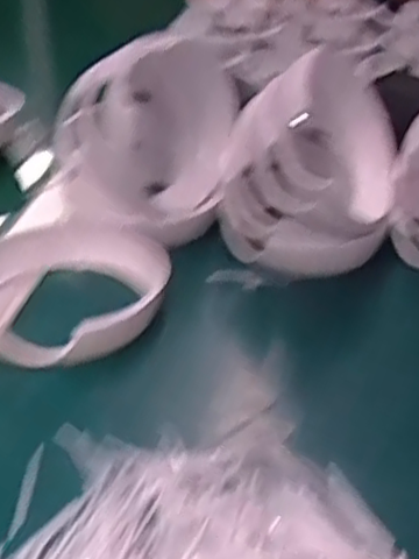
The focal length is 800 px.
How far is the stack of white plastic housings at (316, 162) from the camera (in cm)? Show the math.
Edges: (318, 47), (316, 277)
Real size ≈ 15.4 cm
Size in pixels = √((318 - 316)² + (277 - 47)²) = 230 px
Depth = focal length × real size / size in pixels = 800 × 15.4 / 230 = 53.6 cm
